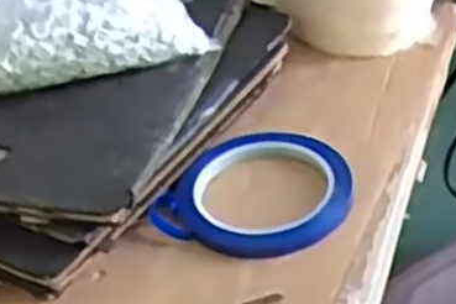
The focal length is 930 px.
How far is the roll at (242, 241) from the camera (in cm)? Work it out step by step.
Opposite edges: (151, 206), (352, 205)
Actual size ≈ 11.8 cm
Size in the image = √((352 - 151)² + (206 - 205)²) = 201 px
Depth = focal length × actual size / size in the image = 930 × 11.8 / 201 = 54.6 cm
